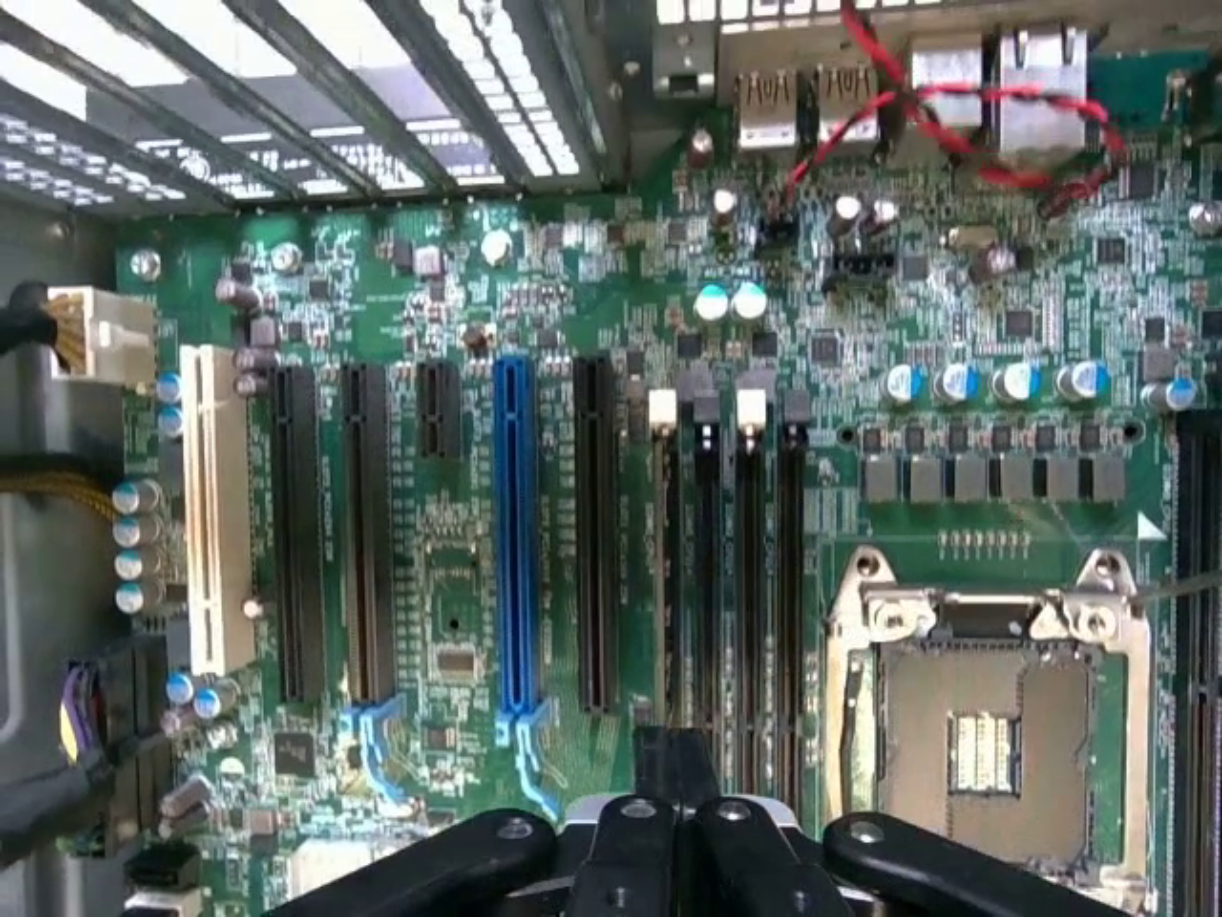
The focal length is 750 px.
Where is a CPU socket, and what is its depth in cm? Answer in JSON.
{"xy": [961, 707], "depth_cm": 18.6}
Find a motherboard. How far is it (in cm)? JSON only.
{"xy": [531, 478], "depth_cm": 19.5}
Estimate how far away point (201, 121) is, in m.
0.151
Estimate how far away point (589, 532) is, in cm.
19.3
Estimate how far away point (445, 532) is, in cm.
20.2
